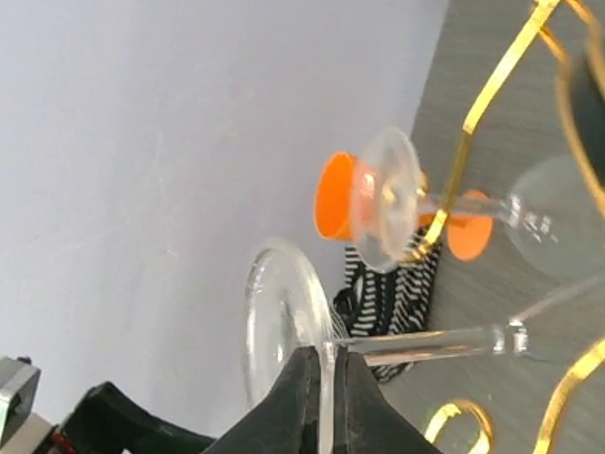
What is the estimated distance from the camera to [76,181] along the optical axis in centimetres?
73.6

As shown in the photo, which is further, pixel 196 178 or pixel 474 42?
pixel 196 178

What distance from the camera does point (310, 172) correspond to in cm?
82.7

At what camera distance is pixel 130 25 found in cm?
70.9

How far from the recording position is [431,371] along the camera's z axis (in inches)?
26.02

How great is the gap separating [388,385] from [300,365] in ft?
2.108

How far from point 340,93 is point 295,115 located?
6.7 centimetres

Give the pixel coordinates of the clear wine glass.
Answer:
(426,346)

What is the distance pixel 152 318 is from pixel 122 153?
21.9 centimetres

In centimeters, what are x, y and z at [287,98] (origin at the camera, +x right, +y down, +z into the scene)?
(-1.7, -16.1, 78.9)

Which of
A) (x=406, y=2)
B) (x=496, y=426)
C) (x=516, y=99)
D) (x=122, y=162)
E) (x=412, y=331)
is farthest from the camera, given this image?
(x=406, y=2)

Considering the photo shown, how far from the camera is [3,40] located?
67.6 cm

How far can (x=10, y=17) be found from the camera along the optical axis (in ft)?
2.206

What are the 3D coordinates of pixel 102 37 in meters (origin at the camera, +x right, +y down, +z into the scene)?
(-0.220, -0.207, 0.704)

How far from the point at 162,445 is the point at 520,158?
41.9 centimetres

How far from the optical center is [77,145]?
727 millimetres

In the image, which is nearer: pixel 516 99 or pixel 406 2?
pixel 516 99

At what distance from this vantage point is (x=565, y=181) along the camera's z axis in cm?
52.6
